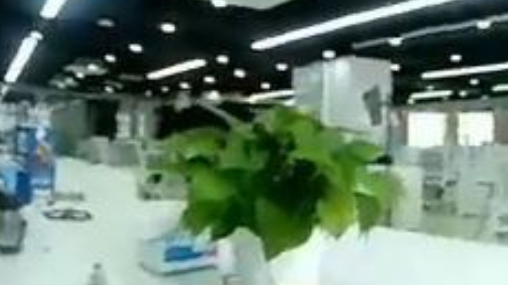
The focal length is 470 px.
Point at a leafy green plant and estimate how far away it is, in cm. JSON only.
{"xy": [277, 175], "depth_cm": 64.6}
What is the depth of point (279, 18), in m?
5.156
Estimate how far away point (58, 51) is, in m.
5.226
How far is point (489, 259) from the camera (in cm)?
95.6
